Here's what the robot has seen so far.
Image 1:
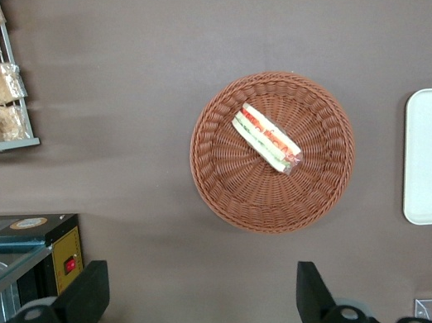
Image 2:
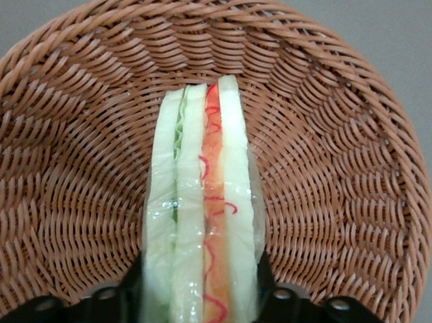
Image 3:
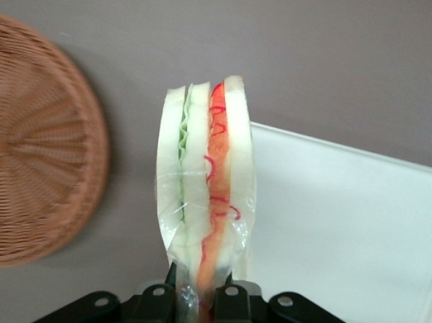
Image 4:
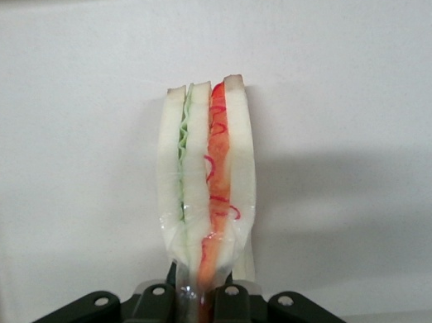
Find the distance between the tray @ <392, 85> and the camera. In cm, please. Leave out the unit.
20.7
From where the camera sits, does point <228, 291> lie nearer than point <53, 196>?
yes
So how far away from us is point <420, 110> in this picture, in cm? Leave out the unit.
20.8
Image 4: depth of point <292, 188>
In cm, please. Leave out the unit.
22.1
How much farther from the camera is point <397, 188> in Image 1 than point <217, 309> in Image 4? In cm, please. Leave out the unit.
51.3
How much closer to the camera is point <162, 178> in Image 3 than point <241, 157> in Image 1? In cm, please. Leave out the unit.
47.8
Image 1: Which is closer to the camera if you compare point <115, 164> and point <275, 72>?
point <275, 72>
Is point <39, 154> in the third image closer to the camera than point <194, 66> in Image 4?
no
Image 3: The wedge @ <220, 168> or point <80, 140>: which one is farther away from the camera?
point <80, 140>
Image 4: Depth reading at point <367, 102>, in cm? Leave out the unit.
21.0
